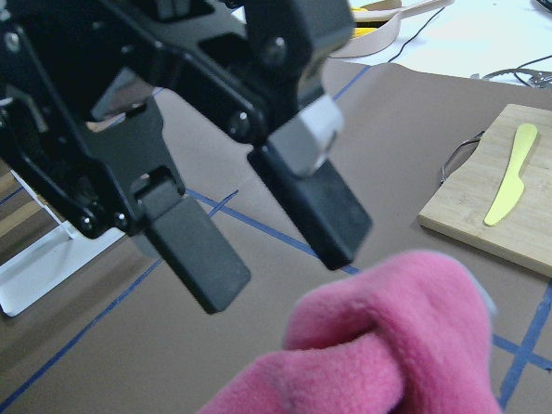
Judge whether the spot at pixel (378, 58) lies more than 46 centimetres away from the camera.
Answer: Yes
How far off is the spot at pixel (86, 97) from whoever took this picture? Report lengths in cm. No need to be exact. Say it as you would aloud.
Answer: Fifteen centimetres
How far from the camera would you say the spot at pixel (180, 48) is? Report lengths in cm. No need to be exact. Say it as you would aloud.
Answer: Thirteen centimetres
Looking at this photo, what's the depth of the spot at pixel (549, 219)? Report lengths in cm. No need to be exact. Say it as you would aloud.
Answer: Forty-four centimetres
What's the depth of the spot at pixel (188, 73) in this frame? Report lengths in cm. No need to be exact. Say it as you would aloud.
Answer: Fourteen centimetres
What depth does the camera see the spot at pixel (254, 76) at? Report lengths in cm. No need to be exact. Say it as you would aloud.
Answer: Fourteen centimetres
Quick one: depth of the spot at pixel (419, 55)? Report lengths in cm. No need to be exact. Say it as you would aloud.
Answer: Ninety-seven centimetres
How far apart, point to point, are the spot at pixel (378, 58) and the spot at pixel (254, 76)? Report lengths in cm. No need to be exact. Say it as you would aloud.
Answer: Ninety-six centimetres
